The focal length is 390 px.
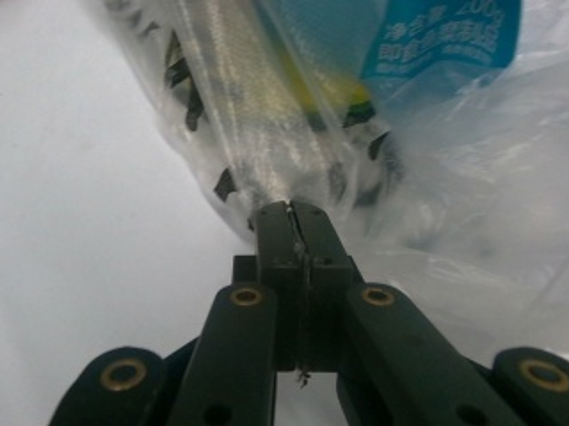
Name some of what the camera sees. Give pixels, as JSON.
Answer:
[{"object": "clear plastic bag", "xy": [448, 220]}]

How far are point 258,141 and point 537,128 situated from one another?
7.4cm

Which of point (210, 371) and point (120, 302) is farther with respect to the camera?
point (120, 302)

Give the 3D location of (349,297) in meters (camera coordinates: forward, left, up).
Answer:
(0.072, -0.012, -0.016)

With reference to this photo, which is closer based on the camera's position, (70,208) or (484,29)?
(484,29)

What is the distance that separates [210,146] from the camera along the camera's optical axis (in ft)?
0.390

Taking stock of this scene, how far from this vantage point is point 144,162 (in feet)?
0.441

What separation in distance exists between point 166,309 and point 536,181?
0.102 m

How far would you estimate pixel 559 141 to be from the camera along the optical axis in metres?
0.102

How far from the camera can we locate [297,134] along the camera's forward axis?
11.5cm

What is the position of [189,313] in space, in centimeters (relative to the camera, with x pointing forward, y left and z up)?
(11.0, 2.8, -2.9)

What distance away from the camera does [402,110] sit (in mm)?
108

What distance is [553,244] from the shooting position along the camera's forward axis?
9.3 cm

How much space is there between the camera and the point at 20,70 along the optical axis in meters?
0.162

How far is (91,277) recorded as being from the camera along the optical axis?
11.7 cm

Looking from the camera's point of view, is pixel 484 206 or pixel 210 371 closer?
pixel 210 371

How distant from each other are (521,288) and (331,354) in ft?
0.147

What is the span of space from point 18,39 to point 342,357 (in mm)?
199
